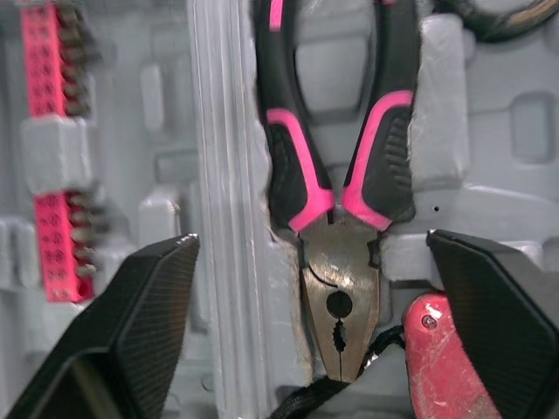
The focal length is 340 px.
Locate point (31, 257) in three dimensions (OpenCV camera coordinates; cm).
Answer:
(-11.1, 2.0, 15.0)

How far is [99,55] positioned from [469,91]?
0.153m

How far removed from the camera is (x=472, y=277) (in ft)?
0.259

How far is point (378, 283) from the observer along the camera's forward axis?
0.389 ft

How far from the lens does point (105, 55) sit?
5.90 inches

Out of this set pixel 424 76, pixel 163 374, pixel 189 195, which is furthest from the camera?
pixel 189 195

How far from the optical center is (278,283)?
0.418ft

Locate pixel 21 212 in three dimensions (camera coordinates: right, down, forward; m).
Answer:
(-0.119, 0.000, 0.155)

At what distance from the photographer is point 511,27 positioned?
0.371 ft

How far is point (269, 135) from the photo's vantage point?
127mm

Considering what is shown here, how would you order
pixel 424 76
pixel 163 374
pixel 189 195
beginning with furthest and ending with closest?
pixel 189 195, pixel 424 76, pixel 163 374

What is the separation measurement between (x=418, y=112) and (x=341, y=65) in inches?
1.39

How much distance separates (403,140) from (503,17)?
0.053 meters

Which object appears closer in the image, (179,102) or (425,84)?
(425,84)

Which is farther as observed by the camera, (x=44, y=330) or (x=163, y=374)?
(x=44, y=330)

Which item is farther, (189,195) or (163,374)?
(189,195)

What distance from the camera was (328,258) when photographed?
0.121 meters

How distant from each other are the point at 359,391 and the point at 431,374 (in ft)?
0.098

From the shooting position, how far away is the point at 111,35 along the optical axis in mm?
149

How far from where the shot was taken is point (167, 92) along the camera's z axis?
0.141m

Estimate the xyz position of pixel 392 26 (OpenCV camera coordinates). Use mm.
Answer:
(37, -61, 112)

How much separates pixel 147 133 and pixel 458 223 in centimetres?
12.8
